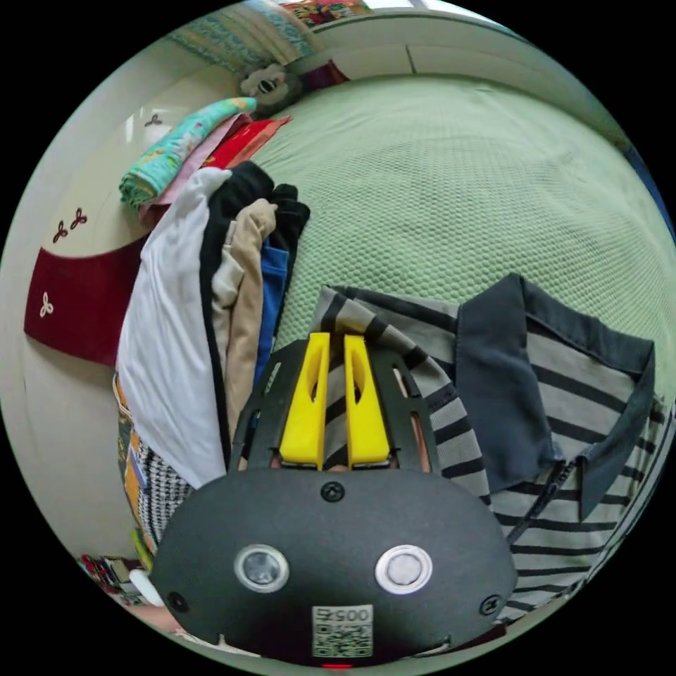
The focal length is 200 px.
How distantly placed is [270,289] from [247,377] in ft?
0.275

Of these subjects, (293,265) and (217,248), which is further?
(293,265)

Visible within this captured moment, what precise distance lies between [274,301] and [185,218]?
0.381 feet

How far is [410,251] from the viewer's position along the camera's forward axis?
163 mm

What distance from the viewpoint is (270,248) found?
0.159m

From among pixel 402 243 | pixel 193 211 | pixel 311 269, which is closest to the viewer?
pixel 193 211

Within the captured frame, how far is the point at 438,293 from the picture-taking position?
0.148 meters

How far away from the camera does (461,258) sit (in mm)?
144

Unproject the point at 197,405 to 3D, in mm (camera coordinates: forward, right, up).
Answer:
(147, -131, -58)

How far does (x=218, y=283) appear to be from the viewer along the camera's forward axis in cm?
14.0

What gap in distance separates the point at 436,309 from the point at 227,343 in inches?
7.09

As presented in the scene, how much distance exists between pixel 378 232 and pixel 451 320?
4.46 inches

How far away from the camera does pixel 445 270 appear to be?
14.9 centimetres

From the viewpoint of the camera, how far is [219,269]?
0.457ft

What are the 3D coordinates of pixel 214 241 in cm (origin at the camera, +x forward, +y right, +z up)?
(12.9, -10.2, 8.1)

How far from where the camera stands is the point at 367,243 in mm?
182

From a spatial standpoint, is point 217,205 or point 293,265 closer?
point 217,205

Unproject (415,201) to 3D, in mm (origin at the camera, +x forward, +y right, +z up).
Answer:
(171, 80, 150)

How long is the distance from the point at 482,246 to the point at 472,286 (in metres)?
0.045

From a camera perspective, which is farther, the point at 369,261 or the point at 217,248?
the point at 369,261

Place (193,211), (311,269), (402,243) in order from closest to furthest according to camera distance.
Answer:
(193,211) → (402,243) → (311,269)

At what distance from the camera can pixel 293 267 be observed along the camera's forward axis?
0.203 m

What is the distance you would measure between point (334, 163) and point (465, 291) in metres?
0.283
